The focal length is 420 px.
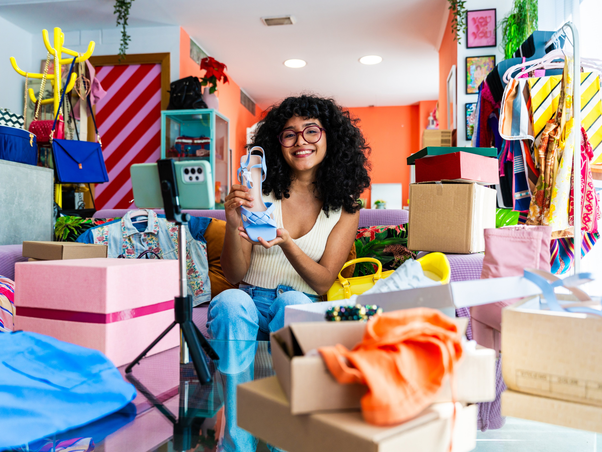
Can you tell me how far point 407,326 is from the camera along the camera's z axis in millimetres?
363

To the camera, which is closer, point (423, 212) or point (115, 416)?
point (115, 416)

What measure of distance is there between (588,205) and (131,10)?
3988 millimetres

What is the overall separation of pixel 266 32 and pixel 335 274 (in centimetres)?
365

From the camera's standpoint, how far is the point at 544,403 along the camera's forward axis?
1.43 feet

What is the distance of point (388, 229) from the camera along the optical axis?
5.96ft

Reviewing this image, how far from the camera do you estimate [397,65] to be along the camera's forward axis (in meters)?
5.30

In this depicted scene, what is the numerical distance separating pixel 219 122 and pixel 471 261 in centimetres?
389

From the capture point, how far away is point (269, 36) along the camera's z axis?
174 inches

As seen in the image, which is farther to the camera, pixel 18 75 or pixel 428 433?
pixel 18 75

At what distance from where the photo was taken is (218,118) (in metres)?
4.59

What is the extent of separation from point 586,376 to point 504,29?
11.1ft

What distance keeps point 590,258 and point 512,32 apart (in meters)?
1.74

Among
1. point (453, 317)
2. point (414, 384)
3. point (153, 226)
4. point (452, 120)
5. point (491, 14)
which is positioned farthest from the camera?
point (452, 120)

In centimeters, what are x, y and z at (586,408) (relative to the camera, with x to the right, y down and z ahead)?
(28, 18, 42)

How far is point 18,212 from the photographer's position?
196cm

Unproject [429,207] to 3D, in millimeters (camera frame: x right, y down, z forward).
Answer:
(425, -62, 1408)

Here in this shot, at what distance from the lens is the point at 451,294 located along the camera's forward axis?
479 mm

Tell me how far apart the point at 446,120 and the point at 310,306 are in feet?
13.9

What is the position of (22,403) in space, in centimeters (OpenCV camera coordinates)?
(-34, 21, 51)

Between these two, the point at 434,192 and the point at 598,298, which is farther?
the point at 434,192

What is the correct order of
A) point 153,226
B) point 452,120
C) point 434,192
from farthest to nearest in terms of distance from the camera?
point 452,120 > point 153,226 > point 434,192

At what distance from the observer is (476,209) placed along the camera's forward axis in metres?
1.34
